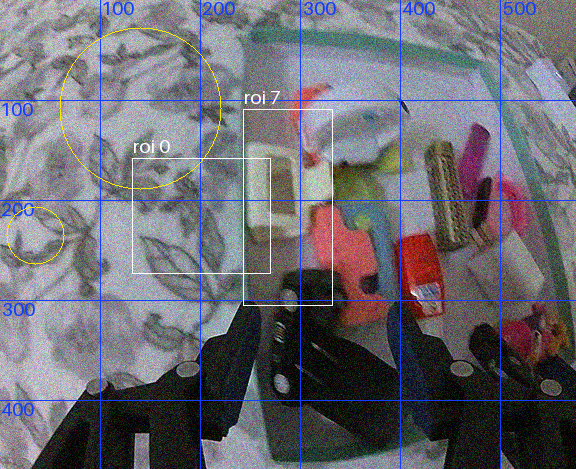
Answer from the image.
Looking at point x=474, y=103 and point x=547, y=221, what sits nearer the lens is point x=547, y=221.
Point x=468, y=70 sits twenty-five centimetres from the camera.
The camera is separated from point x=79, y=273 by eighteen centimetres.
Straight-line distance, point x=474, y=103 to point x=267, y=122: twenty-one centimetres.
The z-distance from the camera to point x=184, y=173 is twenty-one centimetres.
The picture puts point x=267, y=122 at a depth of twenty-two centimetres.
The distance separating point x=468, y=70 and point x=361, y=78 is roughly twelve centimetres.
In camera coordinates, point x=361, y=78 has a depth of twenty-four centimetres.
